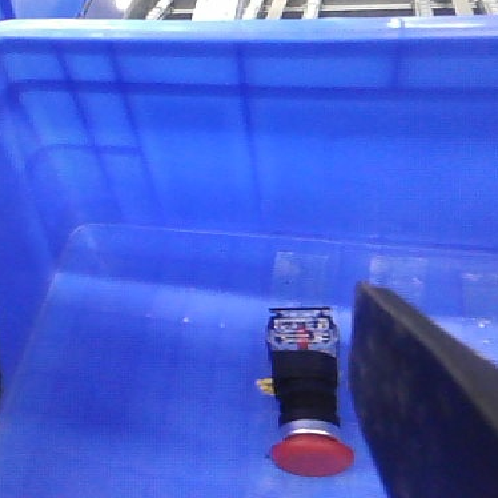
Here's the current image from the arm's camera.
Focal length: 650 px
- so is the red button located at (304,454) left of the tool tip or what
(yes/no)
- No.
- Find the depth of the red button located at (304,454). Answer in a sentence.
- The red button located at (304,454) sits about 29.6 centimeters away.
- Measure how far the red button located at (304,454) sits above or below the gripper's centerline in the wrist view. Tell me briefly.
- About 15.5 centimeters down.
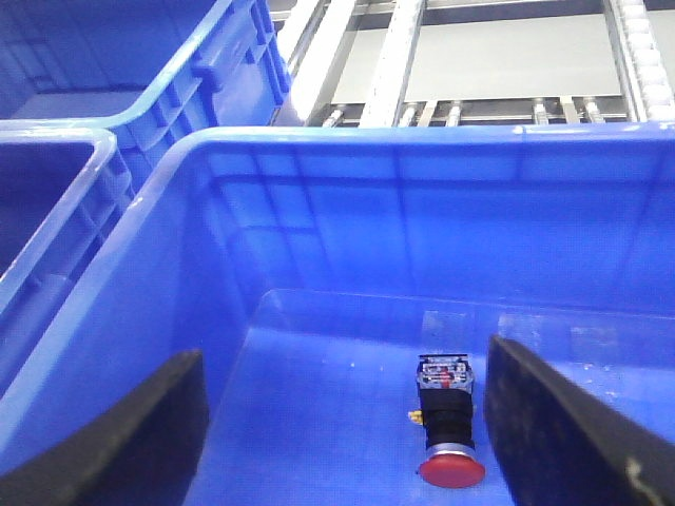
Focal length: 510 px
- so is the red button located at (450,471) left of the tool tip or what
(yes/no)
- No.
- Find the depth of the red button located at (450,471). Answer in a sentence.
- The red button located at (450,471) sits about 29.6 centimeters away.
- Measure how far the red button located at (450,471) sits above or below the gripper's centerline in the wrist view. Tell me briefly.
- About 15.5 centimeters down.
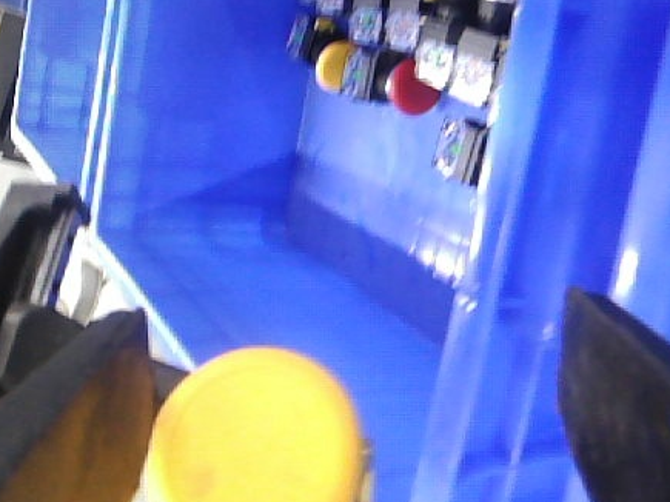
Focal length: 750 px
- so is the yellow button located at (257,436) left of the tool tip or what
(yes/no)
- Yes.
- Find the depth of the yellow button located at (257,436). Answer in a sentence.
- The yellow button located at (257,436) sits about 12.2 centimeters away.
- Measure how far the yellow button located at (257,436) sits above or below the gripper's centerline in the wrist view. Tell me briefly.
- About 1.5 centimeters down.
